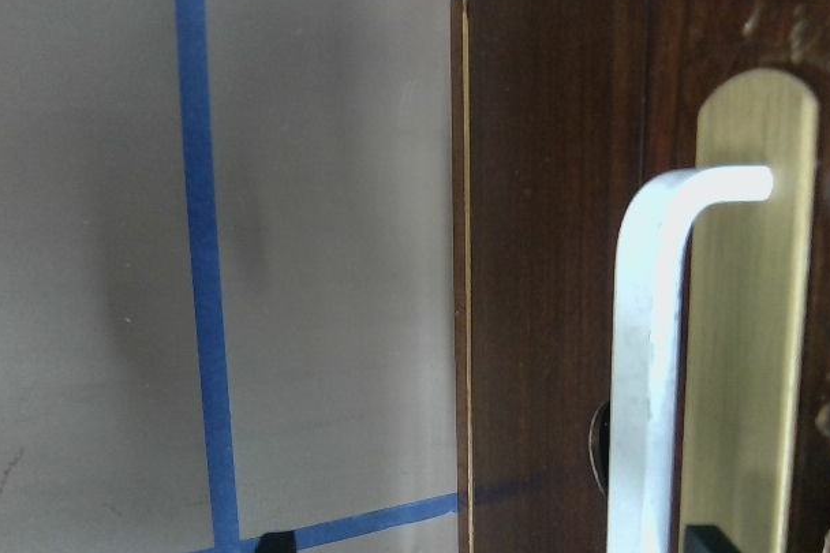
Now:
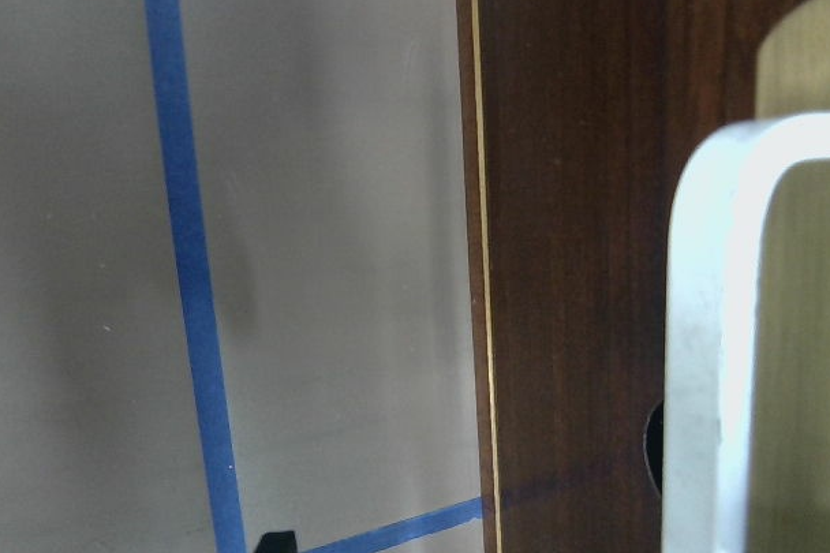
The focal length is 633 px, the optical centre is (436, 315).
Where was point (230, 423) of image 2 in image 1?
[230, 410]
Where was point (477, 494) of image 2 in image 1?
[453, 490]
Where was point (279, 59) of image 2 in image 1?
[290, 93]
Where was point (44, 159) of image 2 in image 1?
[84, 171]
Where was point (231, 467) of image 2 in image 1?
[229, 449]
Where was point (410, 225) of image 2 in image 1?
[401, 242]
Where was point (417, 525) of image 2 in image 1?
[395, 514]
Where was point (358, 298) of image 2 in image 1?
[350, 305]
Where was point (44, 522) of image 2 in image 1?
[63, 486]
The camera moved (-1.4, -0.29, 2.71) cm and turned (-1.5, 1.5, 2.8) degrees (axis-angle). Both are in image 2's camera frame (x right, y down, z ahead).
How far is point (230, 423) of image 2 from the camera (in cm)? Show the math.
Same point in image 1: (230, 410)
Lens distortion: small
With the camera's turn undone = (230, 410) rotated by (1.5, -1.5, -2.8) degrees = (217, 404)
Parallax in y = 404 - 423 = -19 px
Pixels from centre = 404 - 315 = 89 px
Depth = (focal length * move down - pixels from centre * move ahead) / parallax = (633 * (-0.29) - 89 * 2.71) / (-19) = (-183.57 - 241.19) / (-19) = -424.76 / (-19) = 22.4 cm
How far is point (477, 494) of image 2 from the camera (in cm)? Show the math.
Same point in image 1: (453, 490)
Lens distortion: small
With the camera's turn undone = (453, 490) rotated by (1.5, -1.5, -2.8) degrees = (444, 472)
Parallax in x = 444 - 477 = -33 px
Pixels from centre = 444 - 436 = 8 px
Depth = (focal length * move right - pixels from centre * move ahead) / parallax = (633 * (-1.4) - 8 * 2.71) / (-33) = (-886.2 - 21.68) / (-33) = -907.88 / (-33) = 27.5 cm
